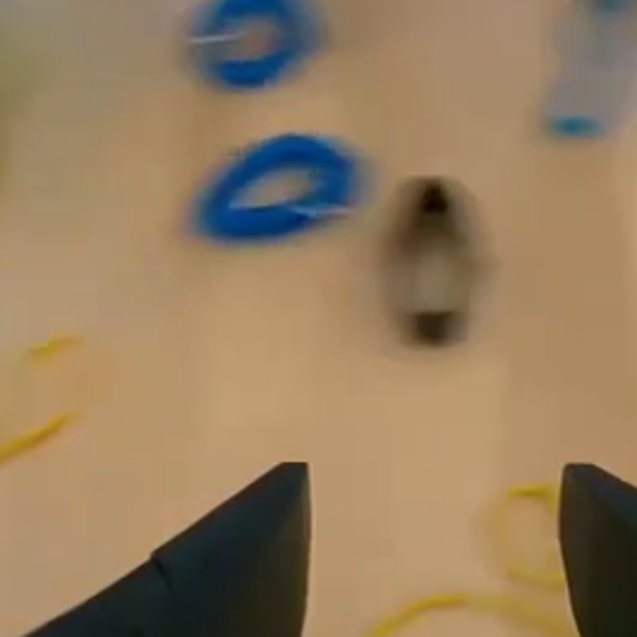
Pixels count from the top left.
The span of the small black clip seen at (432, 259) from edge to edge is 3 cm.
